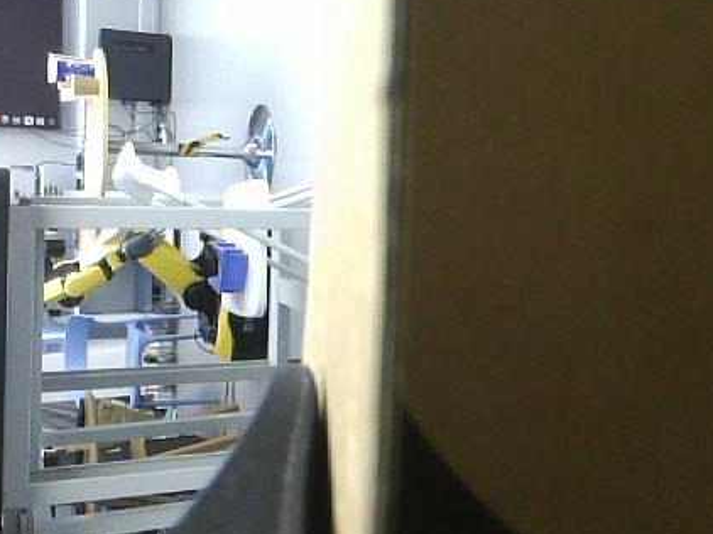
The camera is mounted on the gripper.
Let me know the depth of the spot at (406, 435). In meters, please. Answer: 0.094 m
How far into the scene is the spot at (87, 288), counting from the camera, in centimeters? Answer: 349.1 cm
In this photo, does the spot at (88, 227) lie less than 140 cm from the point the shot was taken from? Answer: No
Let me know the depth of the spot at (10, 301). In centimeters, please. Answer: 171.7 cm
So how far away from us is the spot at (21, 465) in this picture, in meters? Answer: 1.755 m
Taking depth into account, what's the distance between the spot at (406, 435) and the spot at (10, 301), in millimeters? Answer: 1776 mm
